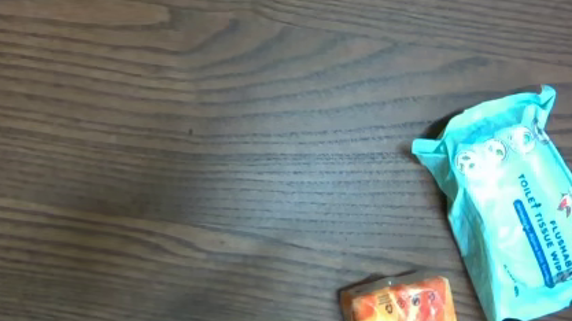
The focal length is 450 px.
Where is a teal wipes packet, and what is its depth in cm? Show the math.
Position in the image: (532, 236)
Edge pixels: (477, 106), (560, 309)
Size in pixels = √((560 - 477)² + (309 - 106)²) = 219 px
Real size ≈ 11.5 cm
Distance from the camera = focal length × real size / size in pixels = 450 × 11.5 / 219 = 23.6 cm
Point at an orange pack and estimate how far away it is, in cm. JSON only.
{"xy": [398, 309], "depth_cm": 22.4}
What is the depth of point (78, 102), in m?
0.25
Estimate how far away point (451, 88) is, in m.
0.26
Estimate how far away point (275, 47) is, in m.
0.26
